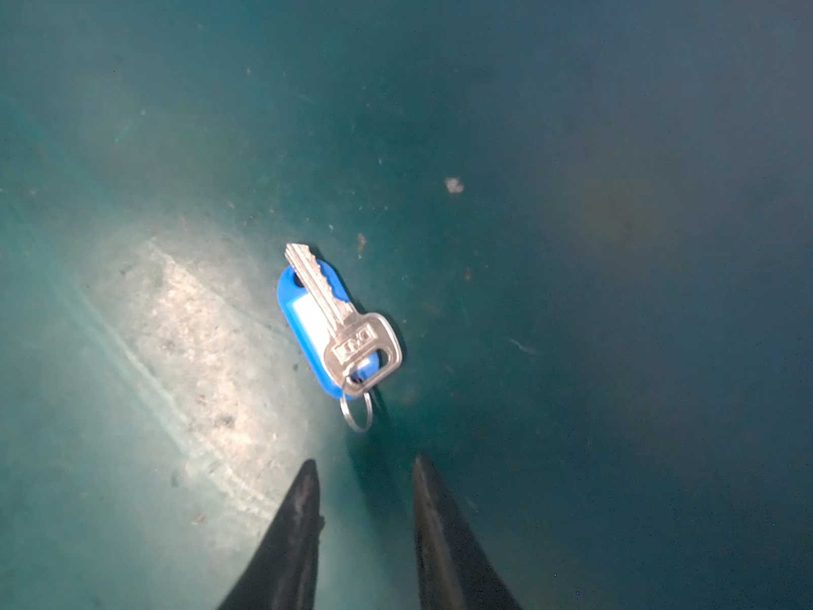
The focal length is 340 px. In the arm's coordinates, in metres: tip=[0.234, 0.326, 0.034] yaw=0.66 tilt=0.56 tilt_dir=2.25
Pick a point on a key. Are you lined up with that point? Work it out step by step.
Key: pixel (362, 333)
Where the gripper would land: (356, 441)
Error right in the image ~ 0.002 m
Error up in the image ~ 0.035 m
Image right, in the arm's axes = (cos(yaw), sin(yaw)) = (cos(0.66), sin(0.66)) = (0.790, 0.613)
Image up, in the arm's axes = (-sin(yaw), cos(yaw)) = (-0.613, 0.790)
Move = error right * image right + error up * image up = 0.002 * (0.790, 0.613) + 0.035 * (-0.613, 0.790) = (-0.020, 0.029) m
Target = tip + move = (0.234, 0.326) + (-0.020, 0.029) = (0.214, 0.355) m
Distance to move = sqrt((-0.020)**2 + 0.029**2) = 0.035 m
Lined up (within 0.02 m)? 0.035 >= 0.02, so no
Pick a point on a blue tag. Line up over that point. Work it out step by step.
Blue tag: pixel (298, 303)
Where the gripper would land: (356, 441)
Error right in the image ~ -0.020 m
Error up in the image ~ 0.045 m
Image right, in the arm's axes = (cos(yaw), sin(yaw)) = (cos(0.66), sin(0.66)) = (0.790, 0.613)
Image up, in the arm's axes = (-sin(yaw), cos(yaw)) = (-0.613, 0.790)
Move = error right * image right + error up * image up = -0.020 * (0.790, 0.613) + 0.045 * (-0.613, 0.790) = (-0.043, 0.023) m
Target = tip + move = (0.234, 0.326) + (-0.043, 0.023) = (0.191, 0.349) m
Distance to move = sqrt((-0.043)**2 + 0.023**2) = 0.049 m
Lined up before the move (within 0.02 m)? 0.049 >= 0.02, so no
